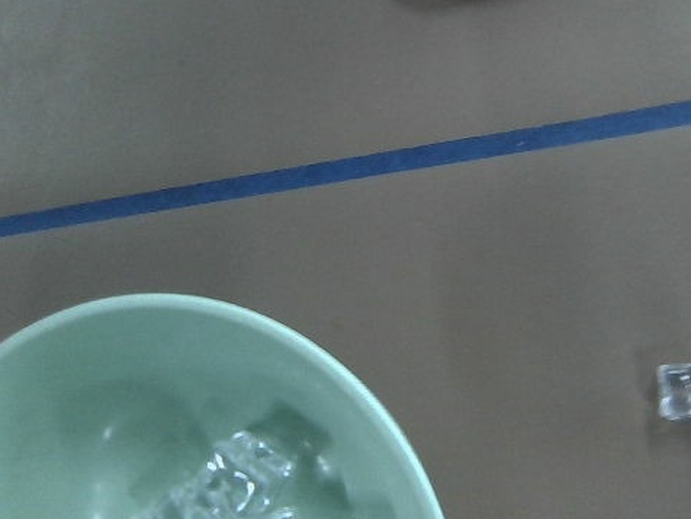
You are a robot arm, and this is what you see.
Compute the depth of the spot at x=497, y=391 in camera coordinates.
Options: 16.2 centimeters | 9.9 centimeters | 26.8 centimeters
26.8 centimeters
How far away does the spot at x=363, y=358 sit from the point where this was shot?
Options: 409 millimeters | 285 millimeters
285 millimeters
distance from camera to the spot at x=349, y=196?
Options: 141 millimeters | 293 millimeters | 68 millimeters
293 millimeters
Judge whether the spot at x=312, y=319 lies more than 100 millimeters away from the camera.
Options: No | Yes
Yes
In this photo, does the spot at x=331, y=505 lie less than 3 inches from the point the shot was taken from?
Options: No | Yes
No
